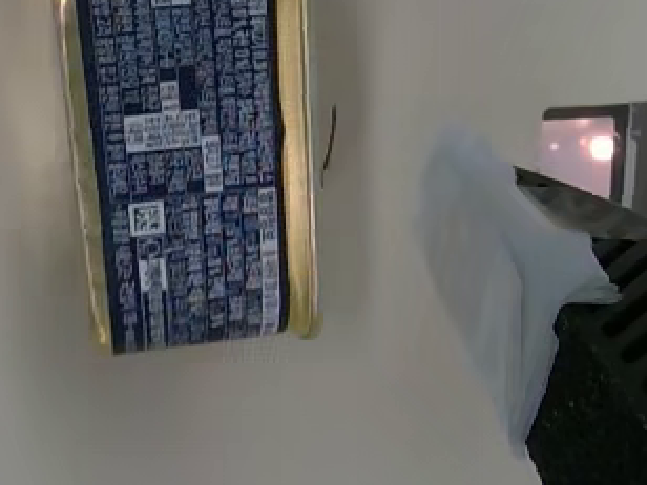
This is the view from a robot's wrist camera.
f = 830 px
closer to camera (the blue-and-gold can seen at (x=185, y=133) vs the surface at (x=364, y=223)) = blue-and-gold can seen at (x=185, y=133)
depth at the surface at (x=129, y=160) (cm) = 16.8
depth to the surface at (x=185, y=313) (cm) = 18.3
